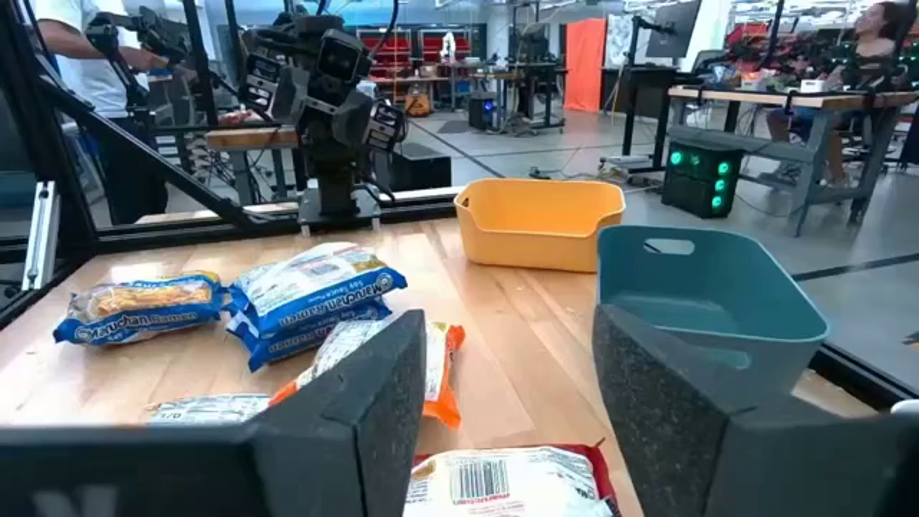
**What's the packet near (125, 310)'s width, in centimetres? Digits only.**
5.7

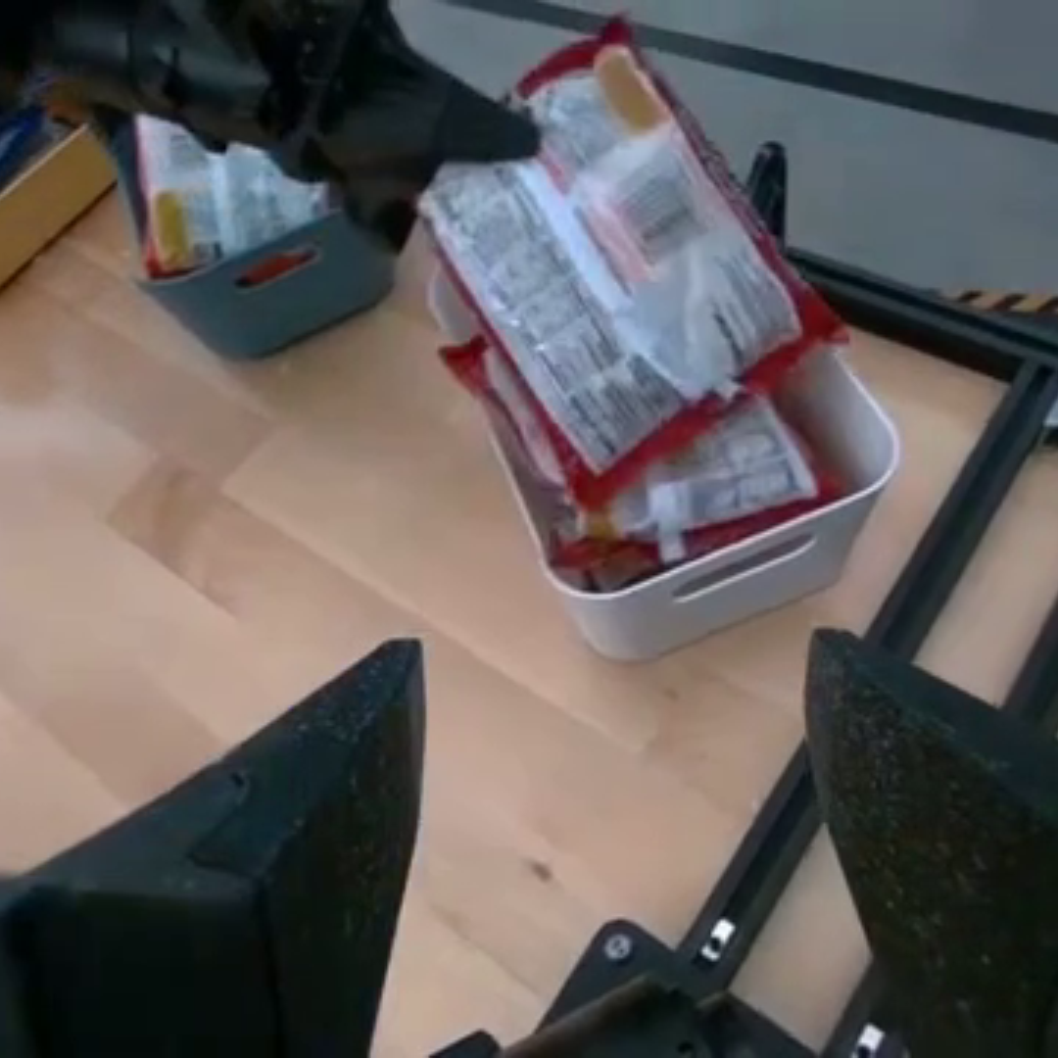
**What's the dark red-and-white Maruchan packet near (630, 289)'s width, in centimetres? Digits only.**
10.2

